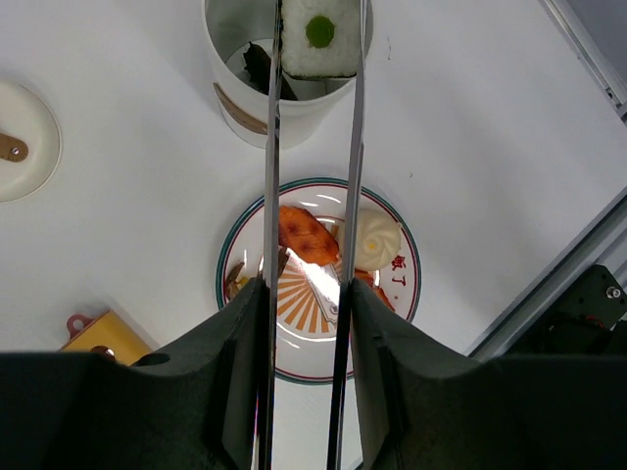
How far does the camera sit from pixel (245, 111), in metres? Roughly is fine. 0.26 m.
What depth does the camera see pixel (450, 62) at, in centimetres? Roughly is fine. 40 cm.
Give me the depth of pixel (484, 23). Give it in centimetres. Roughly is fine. 41 cm.
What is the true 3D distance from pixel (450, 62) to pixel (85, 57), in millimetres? 356 mm.
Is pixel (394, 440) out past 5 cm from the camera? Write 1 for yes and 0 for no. 1
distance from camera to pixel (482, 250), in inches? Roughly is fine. 16 in.
